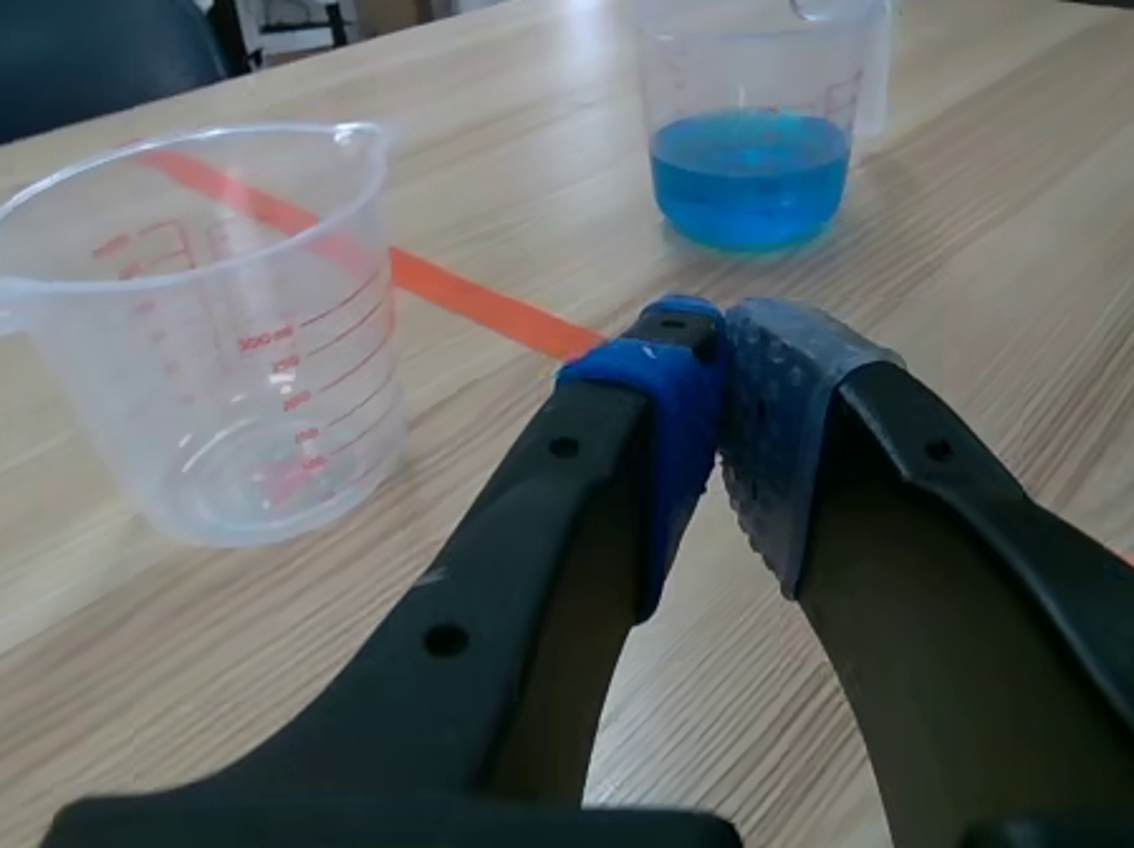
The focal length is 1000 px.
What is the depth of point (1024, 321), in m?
0.332
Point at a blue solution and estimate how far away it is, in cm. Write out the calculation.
Location: (746, 180)
Edge pixels: (655, 179), (844, 179)
Apparent size = 844 − 655 = 189 px
Real size ≈ 7.2 cm
Distance from the camera = focal length × real size / apparent size = 1000 × 7.2 / 189 = 38.1 cm
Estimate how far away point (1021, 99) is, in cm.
52.5
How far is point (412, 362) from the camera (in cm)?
32.9
